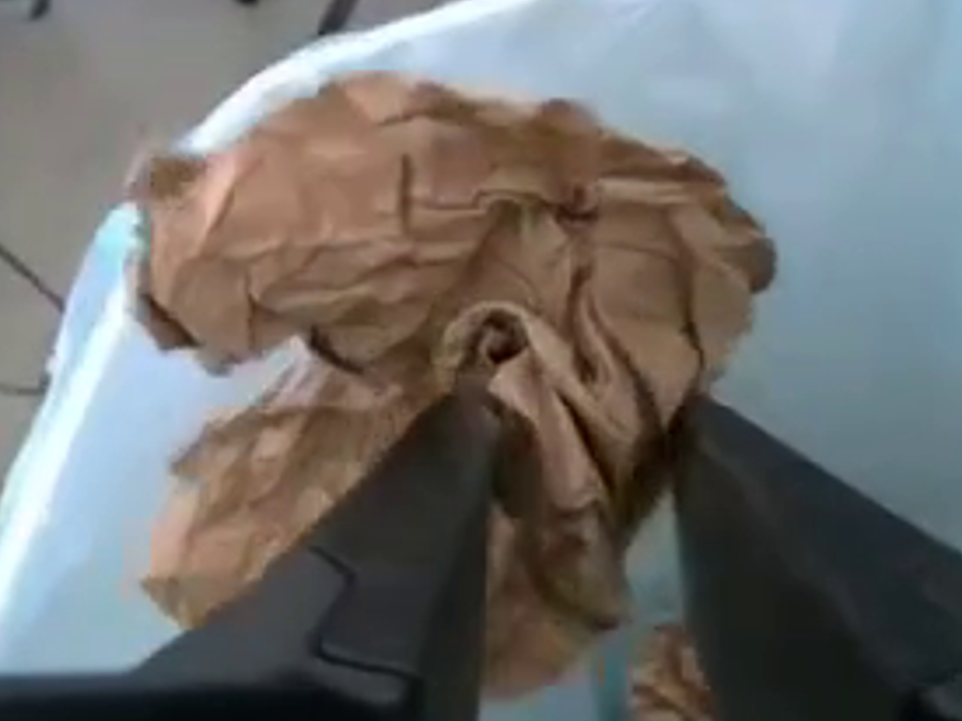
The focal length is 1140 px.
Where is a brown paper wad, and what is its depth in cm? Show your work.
Position in the image: (432, 306)
Opposite edges: (139, 310), (668, 429)
Span in pixels = √((668 - 139)² + (429 - 310)²) = 542 px
Actual span ≈ 5.1 cm
Depth = focal length · actual span / span in pixels = 1140 · 5.1 / 542 = 10.7 cm
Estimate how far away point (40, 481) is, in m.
0.182
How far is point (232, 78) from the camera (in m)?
2.521
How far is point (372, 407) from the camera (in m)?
0.110
